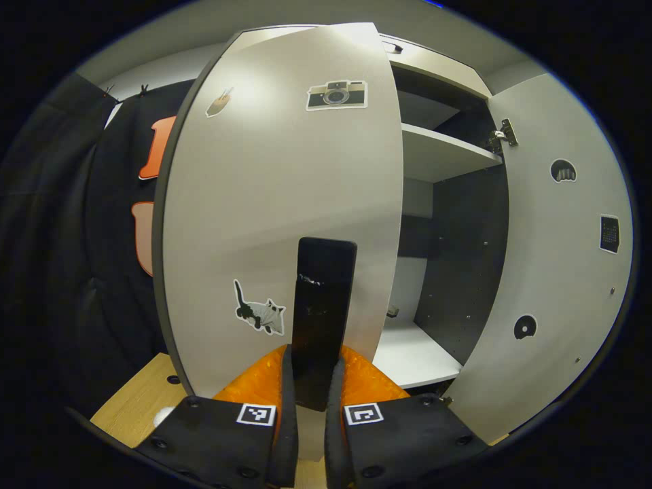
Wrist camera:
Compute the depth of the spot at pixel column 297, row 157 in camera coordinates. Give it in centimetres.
About 13.7 cm.

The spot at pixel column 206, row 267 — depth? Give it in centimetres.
About 14.7 cm.

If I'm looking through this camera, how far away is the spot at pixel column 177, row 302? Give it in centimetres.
About 15.2 cm.

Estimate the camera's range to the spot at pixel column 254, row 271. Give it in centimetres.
About 14.3 cm.

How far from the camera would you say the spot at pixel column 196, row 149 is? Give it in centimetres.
About 14.0 cm.

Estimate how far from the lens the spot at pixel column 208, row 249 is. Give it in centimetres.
About 14.6 cm.

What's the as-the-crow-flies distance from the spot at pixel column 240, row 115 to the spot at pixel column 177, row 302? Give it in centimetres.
About 18.9 cm.

